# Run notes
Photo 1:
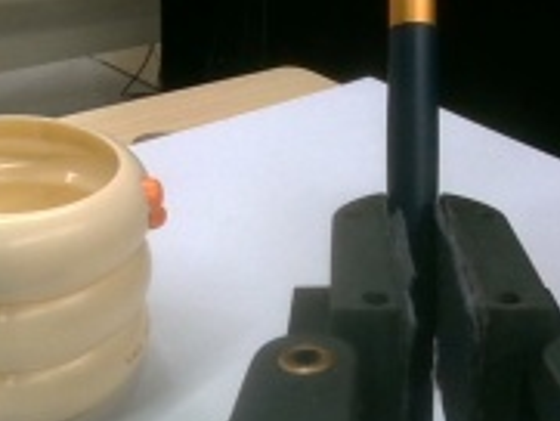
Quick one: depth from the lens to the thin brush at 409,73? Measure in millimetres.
89 mm
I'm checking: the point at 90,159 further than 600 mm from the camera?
No
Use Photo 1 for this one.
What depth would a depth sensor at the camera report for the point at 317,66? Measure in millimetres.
1559 mm
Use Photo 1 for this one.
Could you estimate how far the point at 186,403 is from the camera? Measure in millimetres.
298 mm
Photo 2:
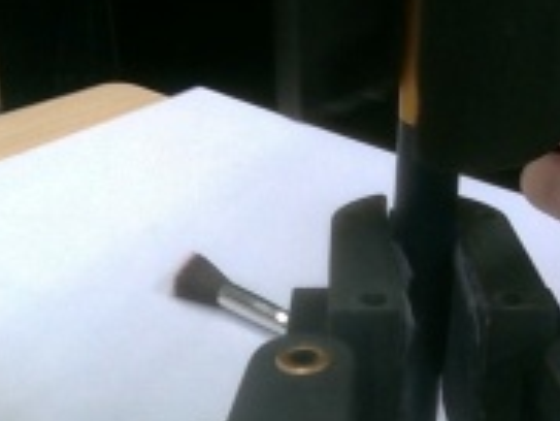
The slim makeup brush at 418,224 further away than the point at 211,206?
No
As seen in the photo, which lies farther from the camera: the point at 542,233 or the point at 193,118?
The point at 193,118
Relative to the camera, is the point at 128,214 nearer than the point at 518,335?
No
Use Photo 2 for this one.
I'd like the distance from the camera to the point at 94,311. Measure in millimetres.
351 mm
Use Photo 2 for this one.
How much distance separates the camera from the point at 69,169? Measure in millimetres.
483 mm
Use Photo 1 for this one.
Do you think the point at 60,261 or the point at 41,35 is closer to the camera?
The point at 60,261
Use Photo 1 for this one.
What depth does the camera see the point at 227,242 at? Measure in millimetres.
407 mm
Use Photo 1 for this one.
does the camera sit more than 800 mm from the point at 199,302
No
